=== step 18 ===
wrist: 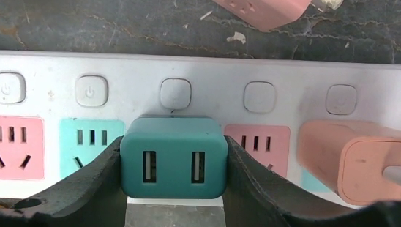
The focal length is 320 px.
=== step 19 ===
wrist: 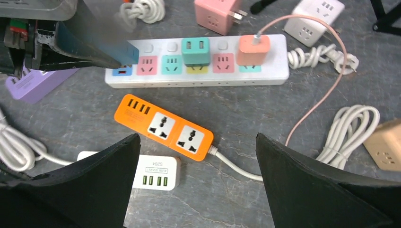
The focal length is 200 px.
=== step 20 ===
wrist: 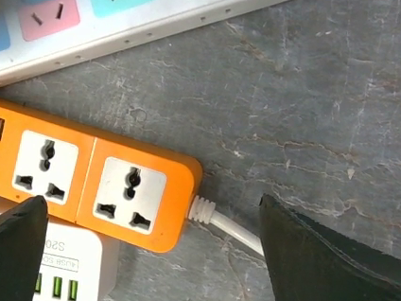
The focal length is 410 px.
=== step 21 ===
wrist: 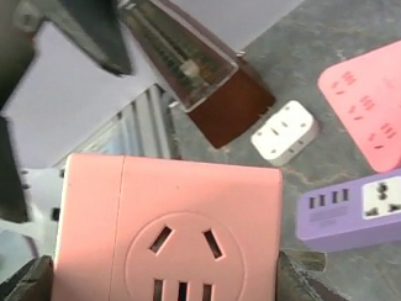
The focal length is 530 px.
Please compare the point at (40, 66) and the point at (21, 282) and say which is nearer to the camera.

the point at (21, 282)

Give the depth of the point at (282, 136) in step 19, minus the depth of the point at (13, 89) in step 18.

17.7 centimeters

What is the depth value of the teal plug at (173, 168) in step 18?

11.6 centimeters

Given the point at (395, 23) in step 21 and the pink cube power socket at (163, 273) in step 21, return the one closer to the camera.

the pink cube power socket at (163, 273) in step 21

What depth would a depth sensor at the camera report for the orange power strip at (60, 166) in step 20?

21.2 centimeters

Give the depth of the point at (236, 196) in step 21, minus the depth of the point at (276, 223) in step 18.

7.2 centimeters

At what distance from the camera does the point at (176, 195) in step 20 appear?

20.6 centimeters

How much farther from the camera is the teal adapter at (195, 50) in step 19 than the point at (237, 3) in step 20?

8.5 centimeters

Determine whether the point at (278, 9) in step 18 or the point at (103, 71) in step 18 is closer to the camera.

the point at (278, 9) in step 18

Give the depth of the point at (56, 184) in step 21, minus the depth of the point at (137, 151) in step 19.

35.7 centimeters

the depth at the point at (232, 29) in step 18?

18.3 centimeters

